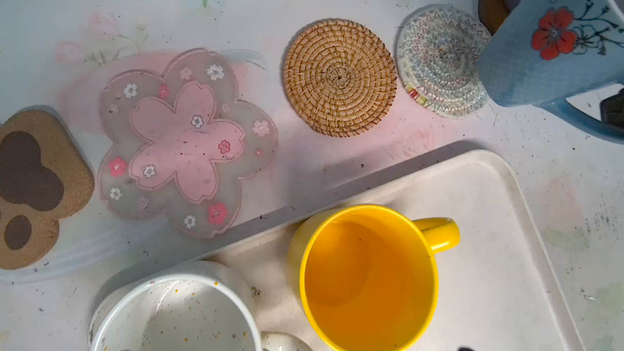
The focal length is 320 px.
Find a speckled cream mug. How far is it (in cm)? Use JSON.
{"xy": [180, 317], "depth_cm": 25.6}
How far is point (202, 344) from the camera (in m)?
0.255
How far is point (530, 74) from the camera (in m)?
0.209
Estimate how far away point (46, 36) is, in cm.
27.8
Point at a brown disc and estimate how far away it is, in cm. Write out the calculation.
Location: (340, 66)
Endpoints: (310, 25), (368, 128)
Apparent size = √((368 − 310)² + (128 − 25)²) = 118 px
Actual size ≈ 10.6 cm
Distance from the camera = focal length × actual size ÷ apparent size = 320 × 10.6 ÷ 118 = 28.7 cm
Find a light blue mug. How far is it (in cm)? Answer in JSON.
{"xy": [576, 28], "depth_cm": 17.2}
